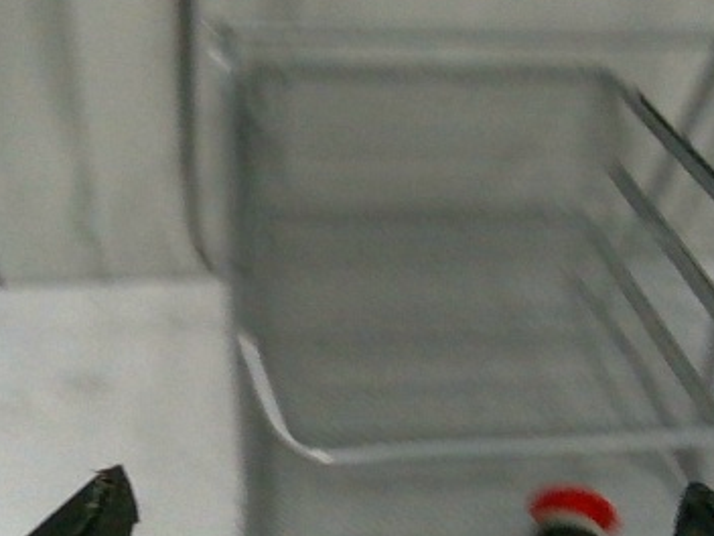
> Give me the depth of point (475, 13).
54.4 centimeters
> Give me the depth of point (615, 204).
63.4 centimeters
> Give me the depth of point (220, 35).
40.2 centimeters
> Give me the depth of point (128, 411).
53.8 centimeters
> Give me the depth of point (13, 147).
56.0 centimeters
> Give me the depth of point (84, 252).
62.8 centimeters
